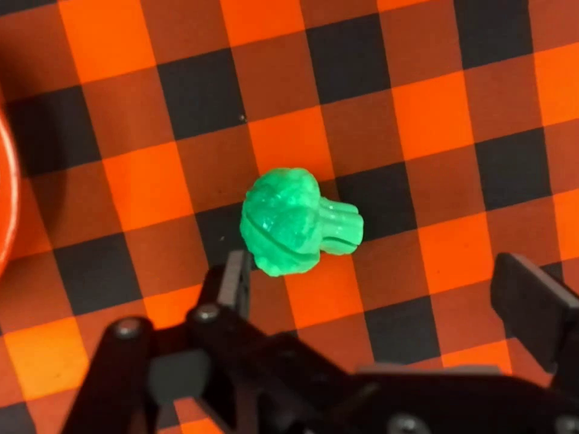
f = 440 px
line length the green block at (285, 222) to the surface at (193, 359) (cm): 10.4
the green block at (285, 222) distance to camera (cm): 20.7
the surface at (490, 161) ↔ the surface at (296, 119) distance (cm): 11.2
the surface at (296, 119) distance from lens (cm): 24.1
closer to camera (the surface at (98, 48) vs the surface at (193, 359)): surface at (193, 359)
